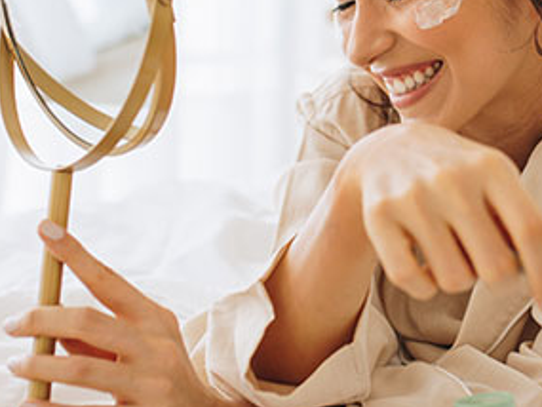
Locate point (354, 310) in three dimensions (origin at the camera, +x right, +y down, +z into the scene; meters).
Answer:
(0.06, 0.08, 1.15)

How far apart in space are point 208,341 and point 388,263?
0.34 metres

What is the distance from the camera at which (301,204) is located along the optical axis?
132 centimetres

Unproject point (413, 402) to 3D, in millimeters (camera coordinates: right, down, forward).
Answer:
(97, 136, 1133)

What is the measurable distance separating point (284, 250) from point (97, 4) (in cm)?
24

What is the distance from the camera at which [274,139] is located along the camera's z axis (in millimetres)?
3627

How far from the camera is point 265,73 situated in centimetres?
360

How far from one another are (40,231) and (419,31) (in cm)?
35

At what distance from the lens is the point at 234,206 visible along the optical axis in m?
2.06

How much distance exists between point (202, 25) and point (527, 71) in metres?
2.18

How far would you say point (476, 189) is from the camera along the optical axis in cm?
84

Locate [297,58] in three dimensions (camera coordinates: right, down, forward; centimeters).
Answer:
(6, -33, 366)

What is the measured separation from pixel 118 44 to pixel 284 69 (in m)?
2.59

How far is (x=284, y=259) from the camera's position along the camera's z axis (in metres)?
1.15

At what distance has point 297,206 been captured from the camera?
1.32 m

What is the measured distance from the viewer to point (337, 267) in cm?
111

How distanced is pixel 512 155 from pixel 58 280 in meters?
0.48

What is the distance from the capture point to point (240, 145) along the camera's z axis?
3.56m
